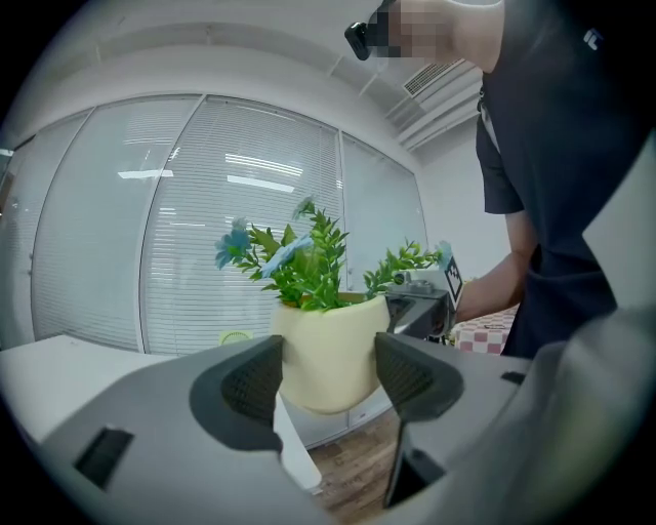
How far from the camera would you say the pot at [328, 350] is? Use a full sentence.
In this image, the depth of the pot at [328, 350] is roughly 79 mm.
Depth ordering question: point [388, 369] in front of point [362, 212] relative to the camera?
yes
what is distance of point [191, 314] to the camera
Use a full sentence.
The camera is separated from point [191, 314] by 514 mm.
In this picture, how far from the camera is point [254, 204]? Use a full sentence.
The camera sees point [254, 204] at a depth of 650 mm.
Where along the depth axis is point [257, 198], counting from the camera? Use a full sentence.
From where the picture was taken, point [257, 198] is about 658 mm away.
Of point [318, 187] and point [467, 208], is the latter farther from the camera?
yes
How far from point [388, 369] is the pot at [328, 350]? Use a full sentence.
A straight line from the pot at [328, 350] to point [388, 369] would be 37 mm long.
